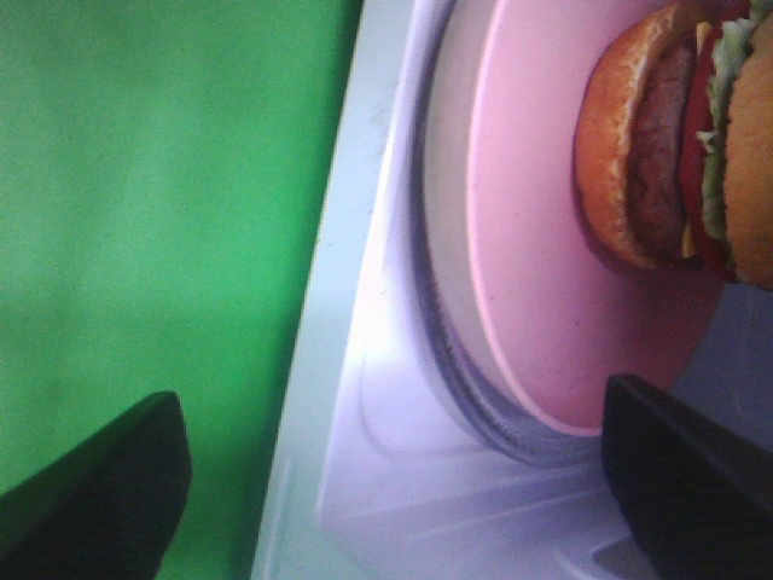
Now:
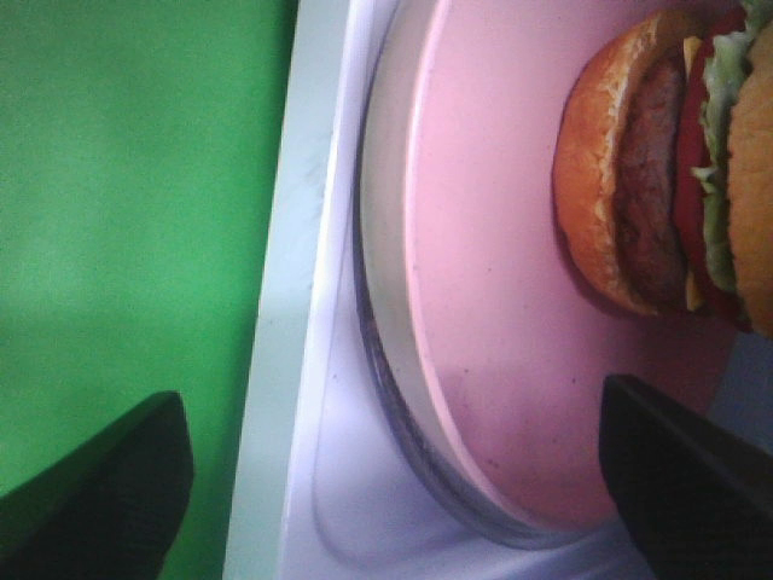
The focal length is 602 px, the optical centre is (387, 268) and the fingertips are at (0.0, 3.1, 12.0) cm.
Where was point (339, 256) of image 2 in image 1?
[396, 189]
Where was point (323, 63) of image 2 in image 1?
[391, 27]
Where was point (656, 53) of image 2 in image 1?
[672, 36]
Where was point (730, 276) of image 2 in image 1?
[721, 225]
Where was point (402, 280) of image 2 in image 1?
[462, 195]
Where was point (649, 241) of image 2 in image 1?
[655, 194]
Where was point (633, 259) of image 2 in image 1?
[640, 210]
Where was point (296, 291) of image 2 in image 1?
[356, 218]
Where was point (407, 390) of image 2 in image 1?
[452, 296]
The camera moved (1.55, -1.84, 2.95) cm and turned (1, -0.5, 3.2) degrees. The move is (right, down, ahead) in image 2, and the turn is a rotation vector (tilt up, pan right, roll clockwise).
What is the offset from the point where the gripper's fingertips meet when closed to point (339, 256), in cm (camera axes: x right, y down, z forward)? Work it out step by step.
In image 1: (396, 189)
Lens distortion: small
With the camera's turn undone = (396, 189) rotated by (-1, 0.5, -3.2) degrees = (397, 199)
Shift in x = 397 - 339 = 58 px
Pixels from centre = 397 - 387 = 10 px
Depth = (focal length * move right - pixels from centre * move ahead) / shift = (602 * 1.55 - 10 * 2.95) / 58 = (933.1 - 29.5) / 58 = 903.6 / 58 = 15.6 cm
Right of the camera = (x - centre x) * depth / focal length = (339 - 387) * 15.6 / 602 = -1.2 cm
Down from the camera = (y - centre y) * depth / focal length = (256 - 268) * 15.6 / 602 = -0.3 cm
From the fingertips = (right, down, depth) - fingertips = (-1.2, -0.3, 15.6) - (0.0, 3.1, 12.0) = (-1.2, -3.4, 3.6) cm
Between the fingers? no
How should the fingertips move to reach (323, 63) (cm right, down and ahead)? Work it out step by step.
In image 1: (391, 27)
Lens distortion: small
With the camera's turn undone = (391, 27) rotated by (-1, 0.5, -3.2) degrees = (383, 39)
Shift in x = 383 - 323 = 60 px
Pixels from centre = 383 - 387 = -4 px
Depth = (focal length * move right - pixels from centre * move ahead) / shift = (602 * 1.55 - (-4) * 2.95) / 60 = (933.1 - (-11.8)) / 60 = 944.9 / 60 = 15.7 cm
Right of the camera = (x - centre x) * depth / focal length = (323 - 387) * 15.7 / 602 = -1.7 cm
Down from the camera = (y - centre y) * depth / focal length = (63 - 268) * 15.7 / 602 = -5.3 cm
From the fingertips = (right, down, depth) - fingertips = (-1.7, -5.3, 15.7) - (0.0, 3.1, 12.0) = (-1.7, -8.4, 3.7) cm
Between the fingers? no
